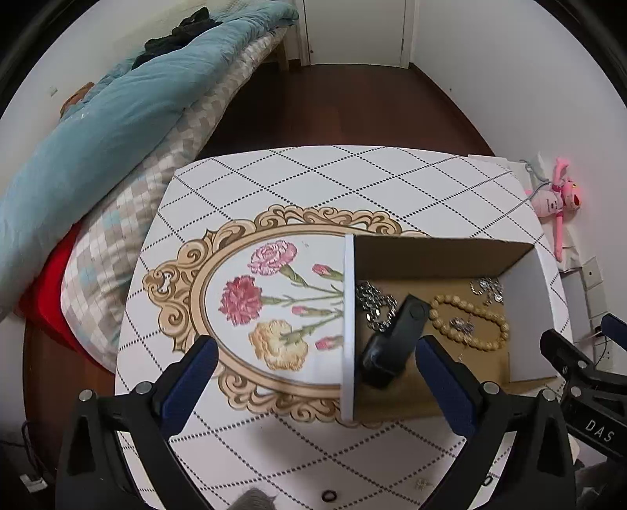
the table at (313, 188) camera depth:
10.8 inches
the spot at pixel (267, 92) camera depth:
50.5 inches
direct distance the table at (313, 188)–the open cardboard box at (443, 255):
6.5 inches
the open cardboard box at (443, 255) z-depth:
6.9 inches
